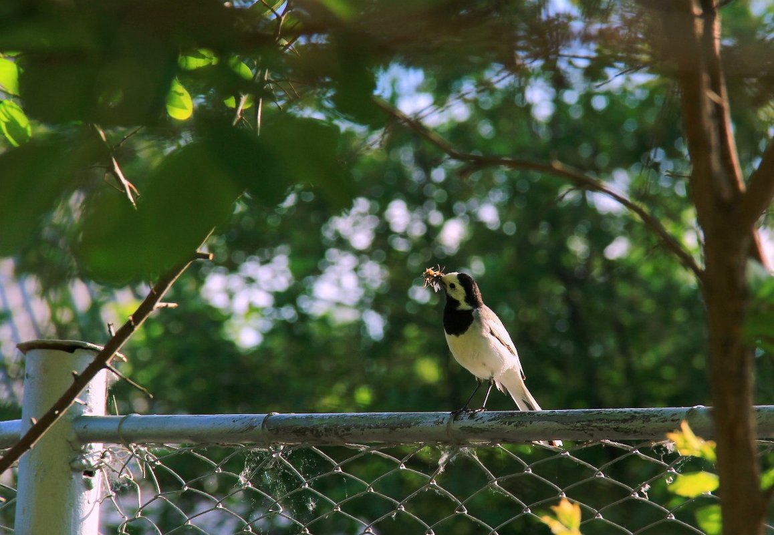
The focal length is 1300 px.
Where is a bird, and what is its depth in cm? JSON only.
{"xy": [480, 339], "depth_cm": 104.7}
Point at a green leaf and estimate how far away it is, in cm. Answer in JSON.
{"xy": [156, 219], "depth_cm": 48.1}
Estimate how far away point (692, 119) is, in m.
0.486
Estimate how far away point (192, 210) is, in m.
0.482
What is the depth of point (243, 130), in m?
0.487
